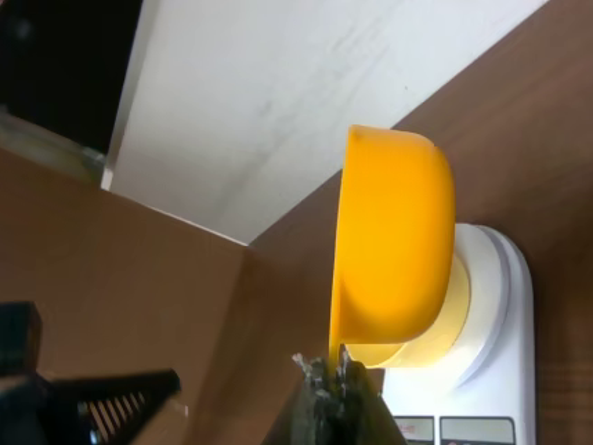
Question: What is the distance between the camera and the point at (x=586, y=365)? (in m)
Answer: Approximately 0.262 m.

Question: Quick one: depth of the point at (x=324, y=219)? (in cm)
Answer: The depth is 77.7 cm.

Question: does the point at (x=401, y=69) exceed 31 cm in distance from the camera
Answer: yes

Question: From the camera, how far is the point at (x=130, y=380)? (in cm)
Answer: It's 32.7 cm away.

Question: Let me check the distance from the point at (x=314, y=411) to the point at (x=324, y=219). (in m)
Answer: It's about 0.709 m.

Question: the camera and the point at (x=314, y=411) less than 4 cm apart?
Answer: no

